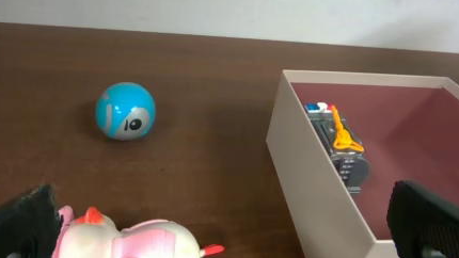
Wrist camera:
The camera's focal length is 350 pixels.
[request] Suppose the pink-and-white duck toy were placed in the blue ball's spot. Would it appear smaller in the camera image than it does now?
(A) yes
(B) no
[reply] (A) yes
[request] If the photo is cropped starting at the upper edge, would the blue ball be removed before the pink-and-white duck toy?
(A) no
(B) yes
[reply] (B) yes
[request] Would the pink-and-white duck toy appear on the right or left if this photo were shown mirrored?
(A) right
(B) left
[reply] (A) right
